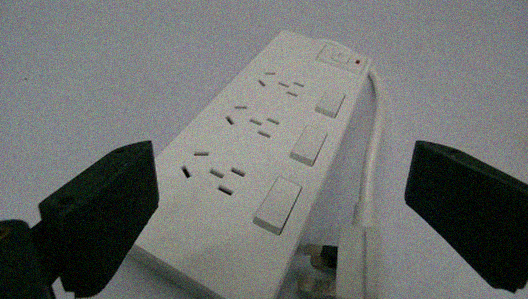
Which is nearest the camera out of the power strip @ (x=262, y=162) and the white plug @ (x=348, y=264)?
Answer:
The white plug is closer.
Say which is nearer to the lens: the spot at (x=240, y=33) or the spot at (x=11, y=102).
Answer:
The nearer one is the spot at (x=11, y=102).
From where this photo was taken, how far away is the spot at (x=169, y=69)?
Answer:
236mm, roughly.
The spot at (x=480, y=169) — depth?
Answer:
Approximately 72mm.
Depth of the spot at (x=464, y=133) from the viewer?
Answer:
The spot at (x=464, y=133) sits about 213mm away.
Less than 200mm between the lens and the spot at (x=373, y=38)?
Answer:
no
